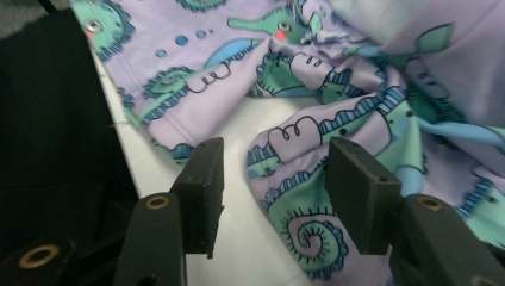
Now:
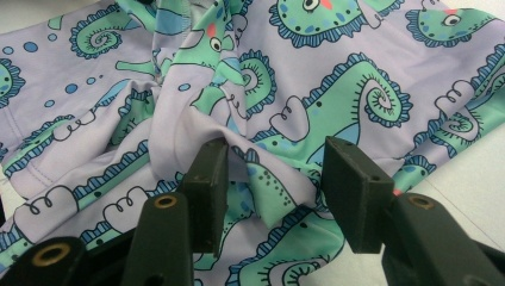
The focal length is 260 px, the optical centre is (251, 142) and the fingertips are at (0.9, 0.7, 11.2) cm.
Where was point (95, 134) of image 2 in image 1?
[233, 89]
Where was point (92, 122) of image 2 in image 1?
[228, 76]
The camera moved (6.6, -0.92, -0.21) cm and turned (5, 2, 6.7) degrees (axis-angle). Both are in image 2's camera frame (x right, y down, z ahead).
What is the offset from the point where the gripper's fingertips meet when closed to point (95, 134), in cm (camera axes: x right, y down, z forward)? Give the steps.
In image 1: (233, 89)
Lens distortion: small
With the camera's turn undone = (233, 89) rotated by (-5, -2, -6.7) degrees = (219, 115)
Disparity in x = 219 - 95 = 124 px
Pixels from centre = 219 - 251 = -32 px
Depth = (focal length * move right - pixels from centre * move ahead) / disparity = (260 * 6.6 - (-32) * (-0.21)) / 124 = (1716 - 6.72) / 124 = 1709.28 / 124 = 13.8 cm
Right of the camera = (x - centre x) * depth / focal length = (95 - 251) * 13.8 / 260 = -8.3 cm
Down from the camera = (y - centre y) * depth / focal length = (134 - 142) * 13.8 / 260 = -0.4 cm
From the fingertips = (right, down, depth) - fingertips = (-8.3, -0.4, 13.8) - (0.9, 0.7, 11.2) = (-9.2, -1.1, 2.6) cm
Between the fingers? no
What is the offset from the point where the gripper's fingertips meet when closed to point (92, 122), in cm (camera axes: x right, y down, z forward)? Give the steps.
In image 1: (228, 76)
Lens distortion: small
With the camera's turn undone = (228, 76) rotated by (-5, -2, -6.7) degrees = (213, 103)
Disparity in x = 213 - 92 = 121 px
Pixels from centre = 213 - 251 = -38 px
Depth = (focal length * move right - pixels from centre * move ahead) / disparity = (260 * 6.6 - (-38) * (-0.21)) / 121 = (1716 - 7.98) / 121 = 1708.02 / 121 = 14.1 cm
Right of the camera = (x - centre x) * depth / focal length = (92 - 251) * 14.1 / 260 = -8.6 cm
Down from the camera = (y - centre y) * depth / focal length = (122 - 142) * 14.1 / 260 = -1.1 cm
From the fingertips = (right, down, depth) - fingertips = (-8.6, -1.1, 14.1) - (0.9, 0.7, 11.2) = (-9.5, -1.8, 2.9) cm
Between the fingers? no
